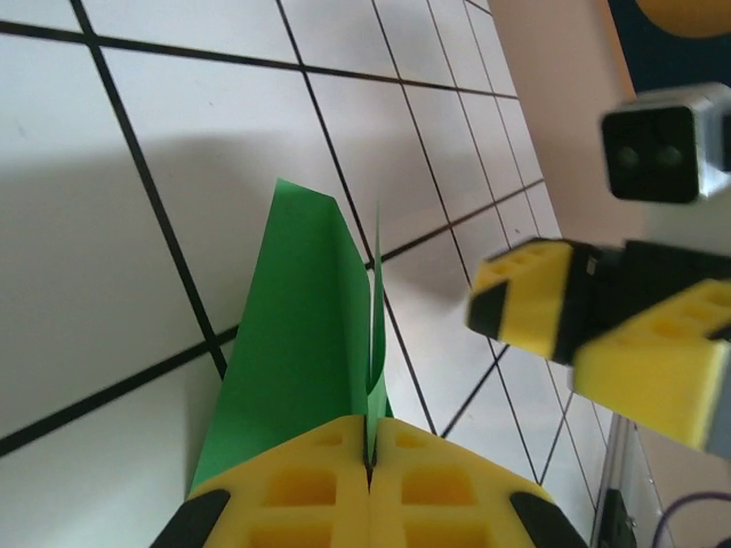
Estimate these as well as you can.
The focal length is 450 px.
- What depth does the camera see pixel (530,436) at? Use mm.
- Pixel (530,436) sits about 332 millimeters away.
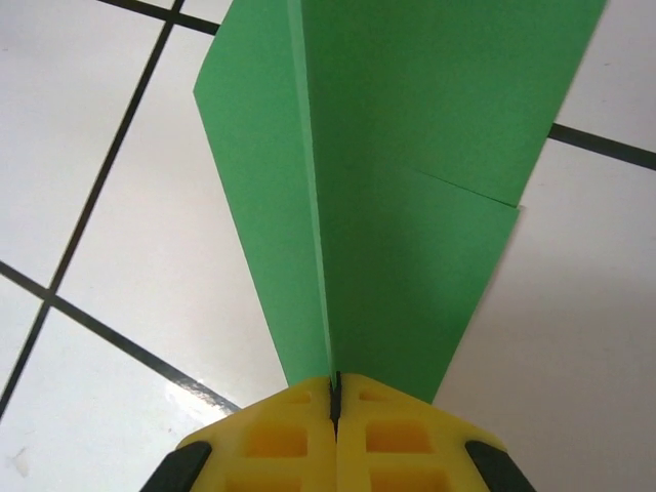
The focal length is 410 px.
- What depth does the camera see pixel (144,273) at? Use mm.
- Pixel (144,273) sits about 123 millimeters away.
